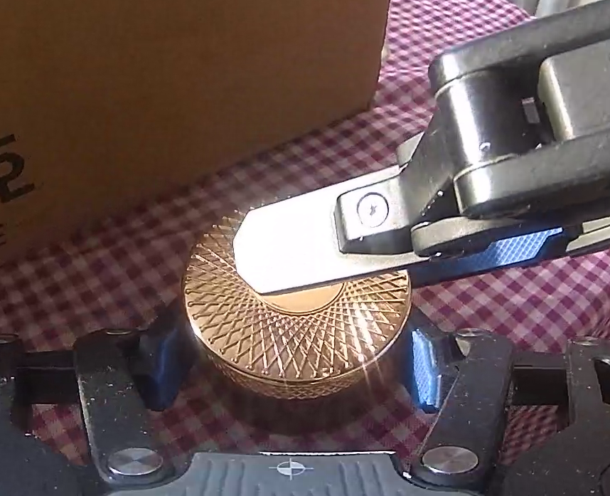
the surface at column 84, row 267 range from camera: 169 mm
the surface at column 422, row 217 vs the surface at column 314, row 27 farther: the surface at column 314, row 27
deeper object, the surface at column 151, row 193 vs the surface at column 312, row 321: the surface at column 151, row 193
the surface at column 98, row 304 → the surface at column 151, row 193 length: 46 mm
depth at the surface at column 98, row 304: 161 mm
